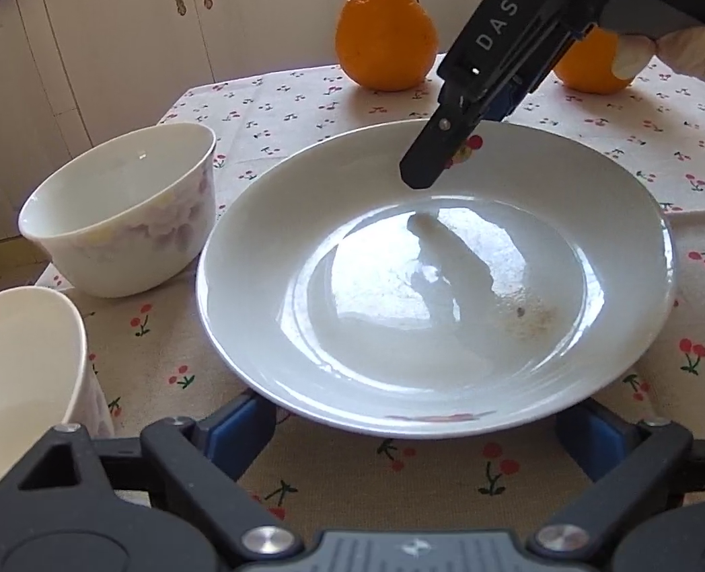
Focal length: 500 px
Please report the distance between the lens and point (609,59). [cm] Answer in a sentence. Point (609,59) sits 31.1 cm from the camera.
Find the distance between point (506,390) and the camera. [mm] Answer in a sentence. The depth of point (506,390) is 150 mm.
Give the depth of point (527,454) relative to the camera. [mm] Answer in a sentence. Point (527,454) appears at a camera distance of 145 mm.
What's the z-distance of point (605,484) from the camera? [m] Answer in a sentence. The z-distance from the camera to point (605,484) is 0.068 m.
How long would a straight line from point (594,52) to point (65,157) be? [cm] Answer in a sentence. The segment joining point (594,52) and point (65,157) has a length of 128.2 cm.
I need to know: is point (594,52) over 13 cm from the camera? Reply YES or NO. YES
